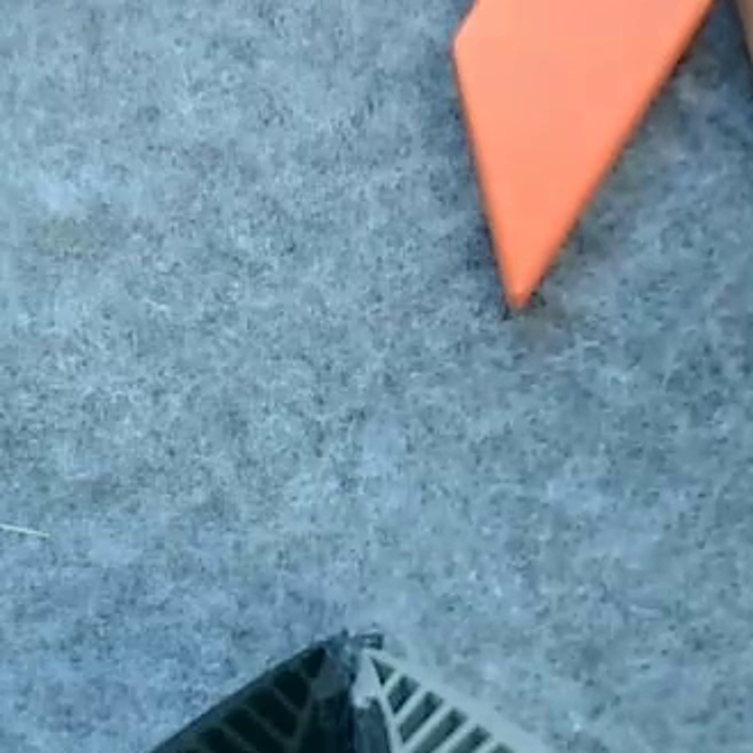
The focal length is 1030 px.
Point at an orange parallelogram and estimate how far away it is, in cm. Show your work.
Position in the image: (568, 49)
Opposite edges: (457, 35), (626, 141)
Span in pixels = sqrt((626 - 457)^2 + (141 - 35)^2) = 199 px
Real span ≈ 2.5 cm
Depth = focal length * real span / span in pixels = 1030 * 2.5 / 199 = 12.9 cm
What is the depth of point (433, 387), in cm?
13.5
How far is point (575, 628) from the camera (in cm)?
13.0
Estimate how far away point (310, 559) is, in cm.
13.5
